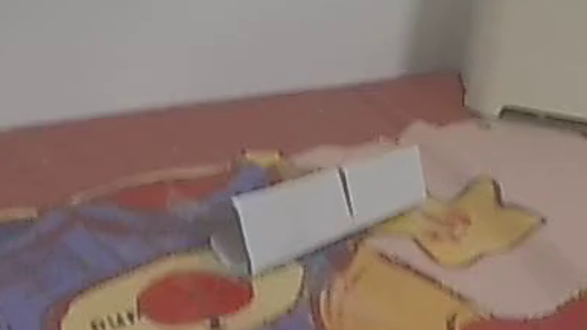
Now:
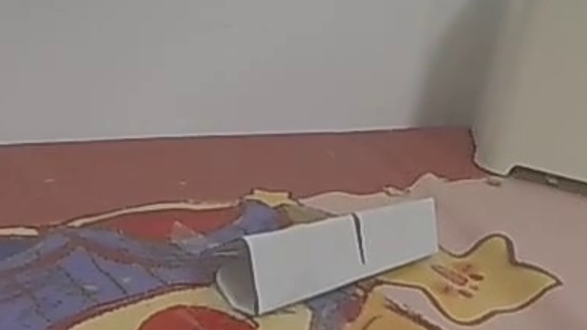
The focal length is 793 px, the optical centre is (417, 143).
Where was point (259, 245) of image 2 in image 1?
[249, 207]
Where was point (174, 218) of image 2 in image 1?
[168, 186]
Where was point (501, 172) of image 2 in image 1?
[490, 114]
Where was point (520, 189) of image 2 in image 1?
[510, 129]
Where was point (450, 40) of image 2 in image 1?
out of view
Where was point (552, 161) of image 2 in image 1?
[541, 100]
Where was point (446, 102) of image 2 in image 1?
[433, 48]
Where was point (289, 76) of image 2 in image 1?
[274, 36]
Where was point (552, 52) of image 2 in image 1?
out of view
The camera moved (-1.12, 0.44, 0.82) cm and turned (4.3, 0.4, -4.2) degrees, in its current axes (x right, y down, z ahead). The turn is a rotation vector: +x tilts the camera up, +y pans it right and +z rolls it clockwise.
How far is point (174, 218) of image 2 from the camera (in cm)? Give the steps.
Same point in image 1: (168, 186)
Lens distortion: too large to triangulate
Estimated depth: about 34.2 cm
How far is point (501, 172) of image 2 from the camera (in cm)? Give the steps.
Same point in image 1: (490, 114)
Lens distortion: small
Without the rotation = (490, 114) rotated by (-4.3, -0.4, 4.2) degrees = (484, 179)
Disparity in x = 484 - 501 = -17 px
Pixels from centre = 484 - 417 = 67 px
Depth = (focal length * move right - pixels from centre * move ahead) / disparity = (793 * (-1.12) - 67 * 0.82) / (-17) = (-888.16 - 54.94) / (-17) = -943.1 / (-17) = 55.5 cm
